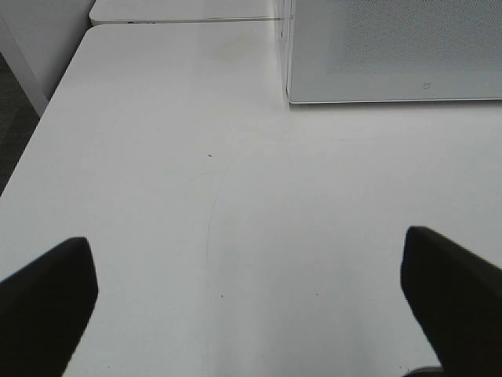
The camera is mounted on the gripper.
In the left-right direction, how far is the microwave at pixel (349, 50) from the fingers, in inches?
4.9 right
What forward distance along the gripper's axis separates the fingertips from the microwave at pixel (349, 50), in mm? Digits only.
385
